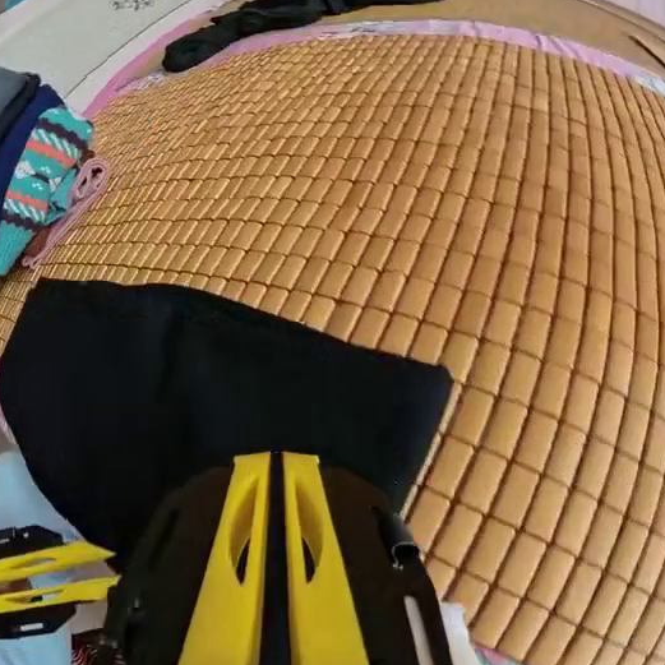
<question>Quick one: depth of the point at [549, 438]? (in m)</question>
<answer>It's about 0.236 m away.</answer>
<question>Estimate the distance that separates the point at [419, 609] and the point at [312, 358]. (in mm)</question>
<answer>Estimated: 238 mm.</answer>
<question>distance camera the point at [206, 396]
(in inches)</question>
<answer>11.9 in from the camera.</answer>
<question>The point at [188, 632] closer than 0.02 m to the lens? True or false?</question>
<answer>False.</answer>
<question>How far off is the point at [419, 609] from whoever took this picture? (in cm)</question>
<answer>Its depth is about 5.7 cm.</answer>
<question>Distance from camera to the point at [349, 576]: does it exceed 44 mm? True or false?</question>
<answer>True.</answer>
